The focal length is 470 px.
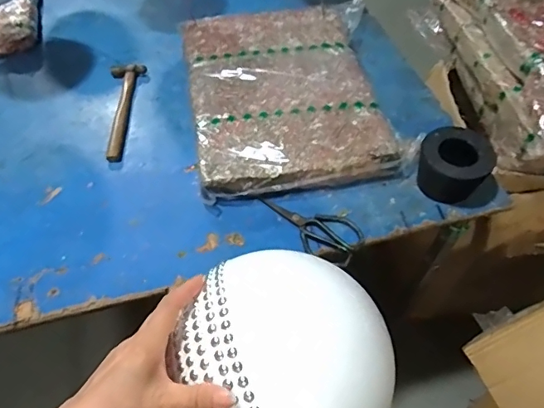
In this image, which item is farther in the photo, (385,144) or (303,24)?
(303,24)

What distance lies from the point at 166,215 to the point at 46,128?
371mm

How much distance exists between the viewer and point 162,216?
805 millimetres

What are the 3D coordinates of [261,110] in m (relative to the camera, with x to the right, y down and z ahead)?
(-0.020, -0.174, 0.907)

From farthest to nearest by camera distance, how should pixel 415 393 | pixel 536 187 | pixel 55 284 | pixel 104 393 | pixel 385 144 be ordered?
pixel 415 393, pixel 536 187, pixel 385 144, pixel 55 284, pixel 104 393

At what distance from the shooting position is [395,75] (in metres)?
1.089

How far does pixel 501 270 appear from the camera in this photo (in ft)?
4.585

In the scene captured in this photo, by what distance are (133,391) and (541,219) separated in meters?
0.930

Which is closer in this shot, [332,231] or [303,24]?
[332,231]

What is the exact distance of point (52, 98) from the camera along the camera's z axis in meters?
1.040

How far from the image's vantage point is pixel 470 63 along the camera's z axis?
1060 millimetres

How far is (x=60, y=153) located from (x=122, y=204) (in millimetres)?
203

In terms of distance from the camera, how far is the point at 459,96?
1.266m

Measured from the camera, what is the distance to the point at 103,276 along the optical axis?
0.728 m

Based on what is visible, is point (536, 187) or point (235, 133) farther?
point (536, 187)

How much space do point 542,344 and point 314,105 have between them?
56.5 centimetres

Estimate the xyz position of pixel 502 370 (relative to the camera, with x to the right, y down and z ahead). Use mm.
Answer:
(382, 276, 779)

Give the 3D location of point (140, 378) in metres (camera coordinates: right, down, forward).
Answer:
(-0.090, 0.120, 0.313)

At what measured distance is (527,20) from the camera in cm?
97.8

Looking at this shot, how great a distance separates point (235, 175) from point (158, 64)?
17.46 inches

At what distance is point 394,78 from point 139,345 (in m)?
0.921

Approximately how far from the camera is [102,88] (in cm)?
105.8

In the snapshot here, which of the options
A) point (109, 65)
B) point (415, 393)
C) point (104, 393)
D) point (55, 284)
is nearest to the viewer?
point (104, 393)
